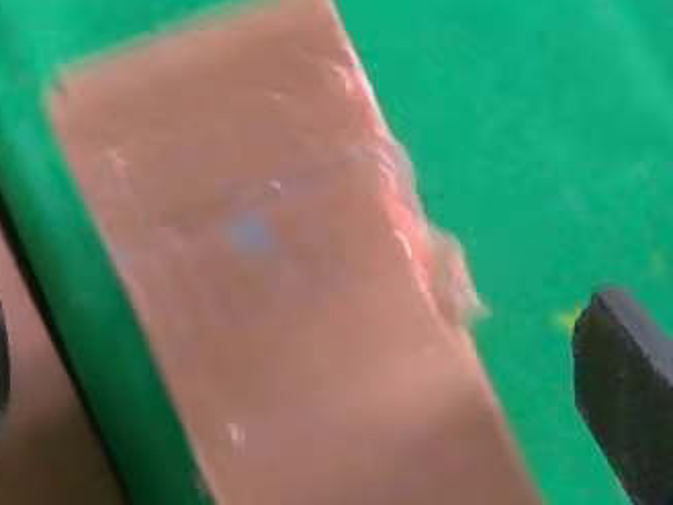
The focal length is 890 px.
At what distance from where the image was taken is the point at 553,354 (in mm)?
405

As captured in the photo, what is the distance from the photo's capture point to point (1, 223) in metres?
0.34

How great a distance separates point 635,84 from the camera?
0.42 meters

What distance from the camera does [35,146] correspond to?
37.2cm

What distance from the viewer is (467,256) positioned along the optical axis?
0.40 m

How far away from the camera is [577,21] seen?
16.27 inches

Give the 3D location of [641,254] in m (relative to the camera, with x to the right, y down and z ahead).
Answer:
(0.133, 0.001, 0.413)

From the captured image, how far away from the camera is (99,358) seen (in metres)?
0.37

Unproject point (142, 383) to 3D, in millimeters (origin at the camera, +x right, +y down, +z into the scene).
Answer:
(-84, 56, 373)

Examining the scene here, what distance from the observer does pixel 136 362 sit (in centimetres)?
37.2

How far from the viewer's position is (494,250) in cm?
40.4

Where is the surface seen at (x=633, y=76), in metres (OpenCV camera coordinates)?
(0.131, -0.078, 0.416)

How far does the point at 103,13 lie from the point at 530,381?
247mm
